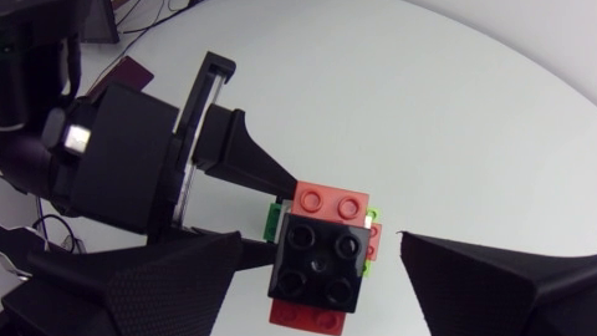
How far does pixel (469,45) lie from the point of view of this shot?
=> 46.0 cm
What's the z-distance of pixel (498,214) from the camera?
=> 30.5 cm
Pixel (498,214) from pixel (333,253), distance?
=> 32.5 cm
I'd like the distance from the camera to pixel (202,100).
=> 14.7 cm
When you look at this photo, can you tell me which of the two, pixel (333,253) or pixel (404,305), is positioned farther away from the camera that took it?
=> pixel (404,305)
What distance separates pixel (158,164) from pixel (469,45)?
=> 59.6 cm
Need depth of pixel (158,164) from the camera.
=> 7.8 cm
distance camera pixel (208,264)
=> 8.8 cm
